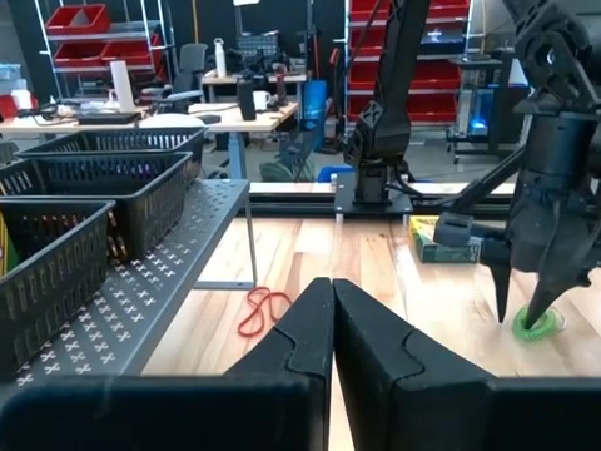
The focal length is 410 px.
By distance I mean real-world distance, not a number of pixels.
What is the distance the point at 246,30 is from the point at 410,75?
3399mm

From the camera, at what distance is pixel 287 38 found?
3.560m

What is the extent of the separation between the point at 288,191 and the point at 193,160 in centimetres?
38.1

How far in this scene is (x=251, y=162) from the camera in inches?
119.11

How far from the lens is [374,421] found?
0.068 m

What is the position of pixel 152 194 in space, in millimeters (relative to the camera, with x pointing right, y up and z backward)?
(-101, 21, -276)

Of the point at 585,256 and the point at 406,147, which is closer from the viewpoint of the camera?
the point at 585,256

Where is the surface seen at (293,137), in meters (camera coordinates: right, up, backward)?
(-0.041, 0.520, -2.395)

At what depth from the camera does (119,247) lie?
0.891 ft

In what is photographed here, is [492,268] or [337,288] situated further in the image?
[492,268]

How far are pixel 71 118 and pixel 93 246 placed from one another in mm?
2103

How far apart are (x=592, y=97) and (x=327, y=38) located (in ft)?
12.184

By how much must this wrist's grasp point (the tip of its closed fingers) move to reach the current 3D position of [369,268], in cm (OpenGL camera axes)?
(8.1, -3.6, -41.8)

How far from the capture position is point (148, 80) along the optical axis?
3.465 meters

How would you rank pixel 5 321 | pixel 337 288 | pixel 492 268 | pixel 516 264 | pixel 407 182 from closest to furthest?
pixel 337 288 → pixel 5 321 → pixel 516 264 → pixel 492 268 → pixel 407 182

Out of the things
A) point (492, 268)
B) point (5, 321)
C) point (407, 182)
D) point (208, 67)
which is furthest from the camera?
point (208, 67)

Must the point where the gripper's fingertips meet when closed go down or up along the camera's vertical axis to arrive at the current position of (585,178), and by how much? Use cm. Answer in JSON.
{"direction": "up", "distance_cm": 5.8}

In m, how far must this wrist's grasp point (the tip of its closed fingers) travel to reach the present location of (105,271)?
0.194

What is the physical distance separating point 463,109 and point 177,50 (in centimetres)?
256.6

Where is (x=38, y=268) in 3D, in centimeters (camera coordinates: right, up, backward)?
(-12.0, -2.0, -18.2)

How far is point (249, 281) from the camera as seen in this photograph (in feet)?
1.671

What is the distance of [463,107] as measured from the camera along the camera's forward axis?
3.569 meters

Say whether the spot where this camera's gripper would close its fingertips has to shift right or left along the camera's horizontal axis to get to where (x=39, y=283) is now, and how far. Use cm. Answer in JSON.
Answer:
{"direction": "left", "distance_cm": 13.0}

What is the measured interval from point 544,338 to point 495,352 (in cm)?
5.7

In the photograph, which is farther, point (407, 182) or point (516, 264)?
point (407, 182)

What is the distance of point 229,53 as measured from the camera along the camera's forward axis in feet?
11.393

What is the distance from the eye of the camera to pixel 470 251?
526mm
